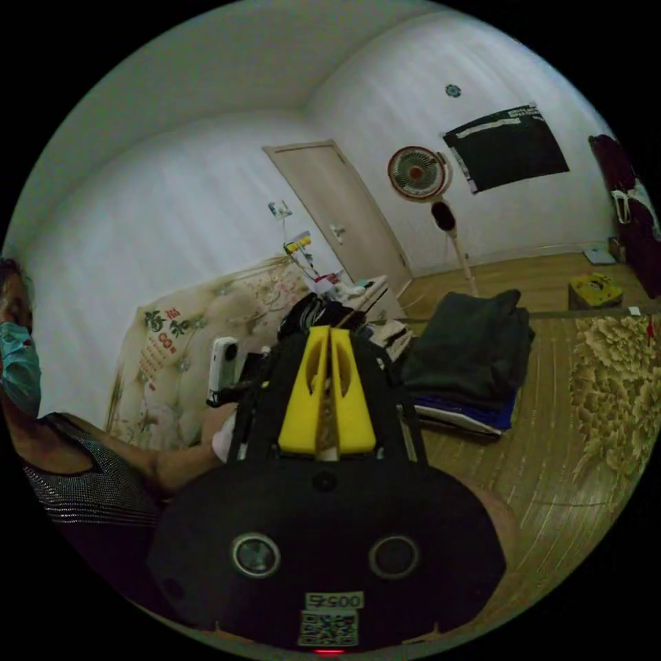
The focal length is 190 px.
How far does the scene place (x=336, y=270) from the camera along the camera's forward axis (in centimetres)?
200.9

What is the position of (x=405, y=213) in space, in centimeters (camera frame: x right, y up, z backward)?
(98.1, 162.6, -215.3)

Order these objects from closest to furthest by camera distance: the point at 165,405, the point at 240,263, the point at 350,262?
the point at 165,405 < the point at 240,263 < the point at 350,262

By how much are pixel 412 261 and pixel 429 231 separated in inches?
21.50

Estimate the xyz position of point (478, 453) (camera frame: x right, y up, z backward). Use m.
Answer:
(0.301, -0.241, -0.281)

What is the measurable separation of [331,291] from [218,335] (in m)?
1.06

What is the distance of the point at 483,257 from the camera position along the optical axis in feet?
6.14

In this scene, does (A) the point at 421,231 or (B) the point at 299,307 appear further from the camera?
(A) the point at 421,231

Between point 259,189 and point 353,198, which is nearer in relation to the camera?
point 259,189

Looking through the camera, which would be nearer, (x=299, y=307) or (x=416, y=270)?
(x=299, y=307)

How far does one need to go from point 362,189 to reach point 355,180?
171mm

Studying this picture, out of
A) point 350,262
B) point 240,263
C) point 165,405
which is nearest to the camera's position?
point 165,405

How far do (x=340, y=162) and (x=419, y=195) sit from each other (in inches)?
73.80

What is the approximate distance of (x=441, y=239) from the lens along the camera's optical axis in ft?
6.88

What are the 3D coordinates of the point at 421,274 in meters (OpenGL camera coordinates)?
(1.351, 0.923, -2.640)

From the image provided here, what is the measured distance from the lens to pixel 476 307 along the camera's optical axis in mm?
455

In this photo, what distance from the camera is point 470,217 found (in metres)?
1.69

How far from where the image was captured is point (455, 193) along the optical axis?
161.2 cm

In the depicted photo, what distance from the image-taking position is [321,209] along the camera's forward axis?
6.087 feet

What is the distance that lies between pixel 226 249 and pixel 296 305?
2.586 feet

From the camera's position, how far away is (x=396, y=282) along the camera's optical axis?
8.417 feet

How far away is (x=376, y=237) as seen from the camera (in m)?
2.35

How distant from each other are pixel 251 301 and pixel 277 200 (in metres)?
1.08
